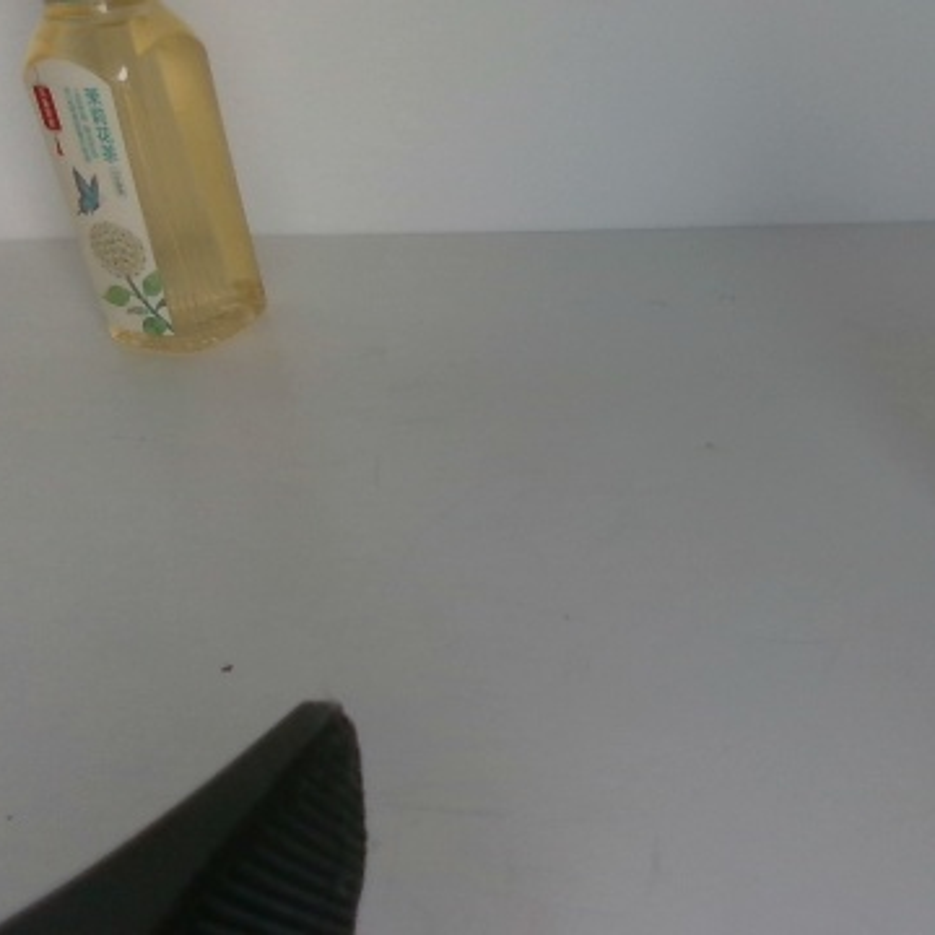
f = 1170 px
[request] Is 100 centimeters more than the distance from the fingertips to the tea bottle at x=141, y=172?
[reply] yes
